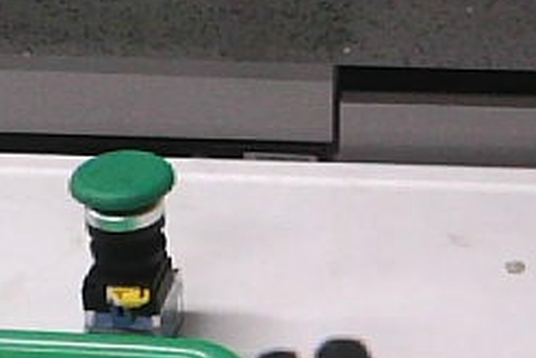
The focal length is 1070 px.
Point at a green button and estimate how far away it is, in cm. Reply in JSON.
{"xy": [122, 181], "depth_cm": 38.7}
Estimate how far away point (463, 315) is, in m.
0.441
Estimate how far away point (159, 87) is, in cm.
55.7
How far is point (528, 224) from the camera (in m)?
0.505
